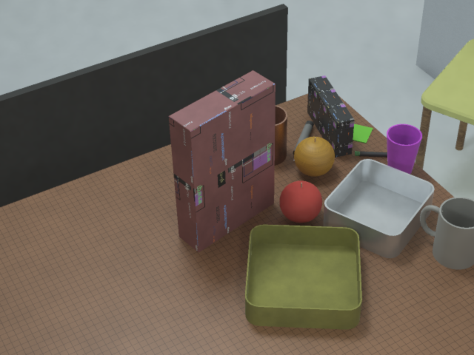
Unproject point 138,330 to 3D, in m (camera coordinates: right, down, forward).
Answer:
(-0.170, 0.263, 1.569)

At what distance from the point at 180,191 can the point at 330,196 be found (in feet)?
0.957

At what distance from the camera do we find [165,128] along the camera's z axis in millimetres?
2176

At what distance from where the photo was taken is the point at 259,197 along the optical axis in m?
1.755

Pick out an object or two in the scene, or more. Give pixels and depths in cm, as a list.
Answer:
- pen (371, 154): 189.6 cm
- bin (379, 206): 178.5 cm

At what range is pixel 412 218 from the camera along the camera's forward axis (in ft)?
5.507

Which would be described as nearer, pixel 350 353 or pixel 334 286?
pixel 350 353

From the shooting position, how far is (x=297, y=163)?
1.834 metres

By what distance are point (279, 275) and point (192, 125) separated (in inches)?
13.03

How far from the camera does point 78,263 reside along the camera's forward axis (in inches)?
66.51

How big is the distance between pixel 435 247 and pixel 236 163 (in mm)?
395

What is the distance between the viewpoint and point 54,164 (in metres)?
2.066

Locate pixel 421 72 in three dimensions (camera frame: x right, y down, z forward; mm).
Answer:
(740, -424, 3670)

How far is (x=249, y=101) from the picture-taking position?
1.585 metres

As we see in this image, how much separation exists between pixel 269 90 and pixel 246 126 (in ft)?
0.247

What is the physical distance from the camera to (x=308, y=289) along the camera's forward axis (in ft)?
5.337

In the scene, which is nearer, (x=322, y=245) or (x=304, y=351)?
(x=304, y=351)

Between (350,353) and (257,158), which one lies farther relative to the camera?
(257,158)
